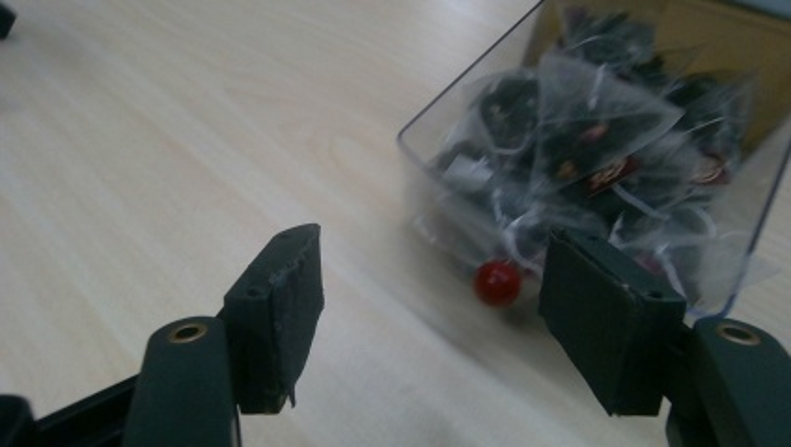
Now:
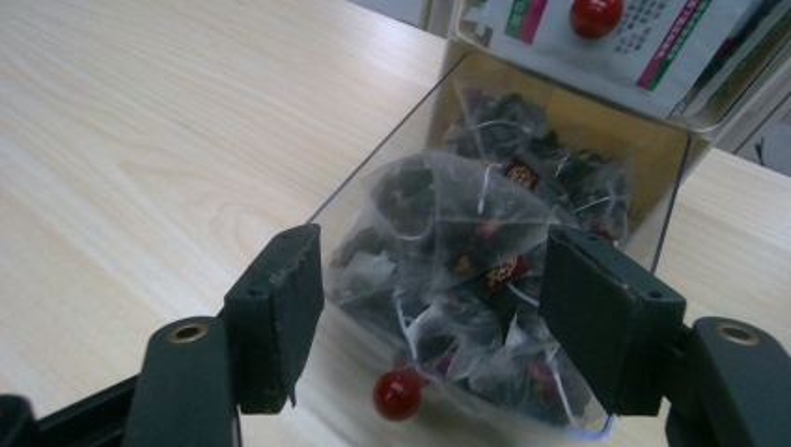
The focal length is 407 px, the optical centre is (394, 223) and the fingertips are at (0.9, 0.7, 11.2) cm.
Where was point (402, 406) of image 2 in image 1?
[504, 291]
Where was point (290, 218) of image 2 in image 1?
[379, 142]
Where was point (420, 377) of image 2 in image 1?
[521, 266]
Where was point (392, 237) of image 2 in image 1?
[489, 150]
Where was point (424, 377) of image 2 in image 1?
[525, 266]
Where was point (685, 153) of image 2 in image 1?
out of view
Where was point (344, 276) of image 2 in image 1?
[443, 178]
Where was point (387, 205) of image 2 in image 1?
[486, 117]
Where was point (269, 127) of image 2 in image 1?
[356, 63]
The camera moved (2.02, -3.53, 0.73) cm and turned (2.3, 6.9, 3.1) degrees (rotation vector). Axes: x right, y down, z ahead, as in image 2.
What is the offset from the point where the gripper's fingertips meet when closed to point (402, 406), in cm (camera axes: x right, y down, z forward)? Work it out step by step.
Same point in image 1: (504, 291)
Lens distortion: small
With the camera's turn undone = (504, 291) rotated by (-2.3, -6.9, -3.1) degrees = (457, 301)
Parallax in y = 301 - 406 = -105 px
Pixels from centre = 301 - 223 = 78 px
Depth = (focal length · move down - pixels from centre · move ahead) / parallax = (407 · (-3.53) - 78 · 0.73) / (-105) = (-1436.71 - 56.94) / (-105) = -1493.65 / (-105) = 14.2 cm
Right of the camera = (x - centre x) · depth / focal length = (402 - 394) · 14.2 / 407 = 0.3 cm
Down from the camera = (y - centre y) · depth / focal length = (406 - 223) · 14.2 / 407 = 6.4 cm
From the fingertips = (right, down, depth) - fingertips = (0.3, 6.4, 14.2) - (0.9, 0.7, 11.2) = (-0.6, 5.7, 3.0) cm
Between the fingers? no
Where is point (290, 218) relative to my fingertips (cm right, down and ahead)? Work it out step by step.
Same point in image 1: (379, 142)
Lens distortion: small
With the camera's turn undone = (379, 142) rotated by (-2.3, -6.9, -3.1) degrees = (326, 160)
Parallax in y = 160 - 218 = -58 px
Pixels from centre = 160 - 223 = -63 px
Depth = (focal length · move down - pixels from centre · move ahead) / parallax = (407 · (-3.53) - (-63) · 0.73) / (-58) = (-1436.71 - (-45.99)) / (-58) = -1390.72 / (-58) = 24.0 cm
Right of the camera = (x - centre x) · depth / focal length = (290 - 394) · 24.0 / 407 = -6.1 cm
Down from the camera = (y - centre y) · depth / focal length = (218 - 223) · 24.0 / 407 = -0.3 cm
From the fingertips = (right, down, depth) - fingertips = (-6.1, -0.3, 24.0) - (0.9, 0.7, 11.2) = (-7.0, -1.0, 12.8) cm
Between the fingers? no
